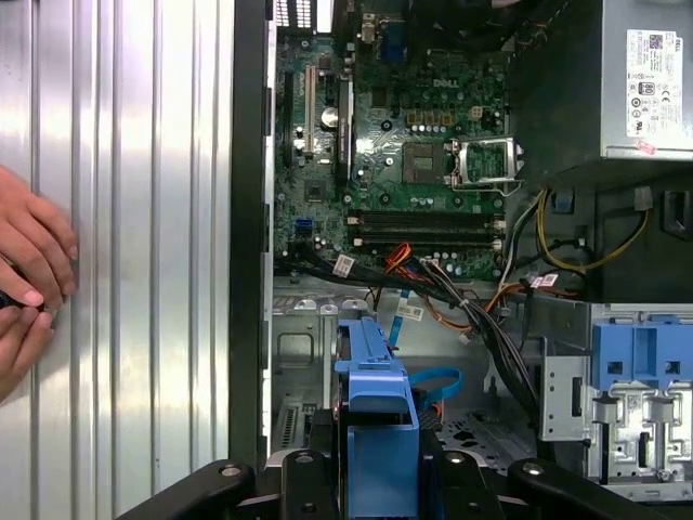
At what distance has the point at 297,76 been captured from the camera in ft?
1.41

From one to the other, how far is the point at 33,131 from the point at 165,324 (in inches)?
9.34

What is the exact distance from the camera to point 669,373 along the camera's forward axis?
0.978 ft

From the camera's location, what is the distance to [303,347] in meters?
0.45

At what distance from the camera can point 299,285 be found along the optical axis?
44.3 cm

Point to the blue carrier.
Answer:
[379, 423]

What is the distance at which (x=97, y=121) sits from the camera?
0.44 meters

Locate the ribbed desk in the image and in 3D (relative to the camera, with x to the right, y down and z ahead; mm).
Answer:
(130, 163), at (-219, -104, 438)

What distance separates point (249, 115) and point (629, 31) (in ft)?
0.92

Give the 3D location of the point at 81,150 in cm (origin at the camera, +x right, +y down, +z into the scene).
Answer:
(-26.8, -11.7, 43.5)

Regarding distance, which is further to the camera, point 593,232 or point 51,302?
point 593,232

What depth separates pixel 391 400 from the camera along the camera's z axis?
0.12 m

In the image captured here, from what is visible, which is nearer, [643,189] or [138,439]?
[643,189]

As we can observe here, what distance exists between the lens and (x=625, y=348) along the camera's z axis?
29.5 centimetres

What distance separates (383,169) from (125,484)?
421mm

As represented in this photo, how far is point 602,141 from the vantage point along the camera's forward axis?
308 mm

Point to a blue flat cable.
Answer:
[433,380]

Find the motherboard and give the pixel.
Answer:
[401,141]

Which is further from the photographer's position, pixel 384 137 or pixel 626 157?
pixel 384 137

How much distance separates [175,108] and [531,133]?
13.98 inches

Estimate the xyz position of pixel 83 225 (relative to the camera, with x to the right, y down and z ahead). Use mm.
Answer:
(-266, -40, 437)
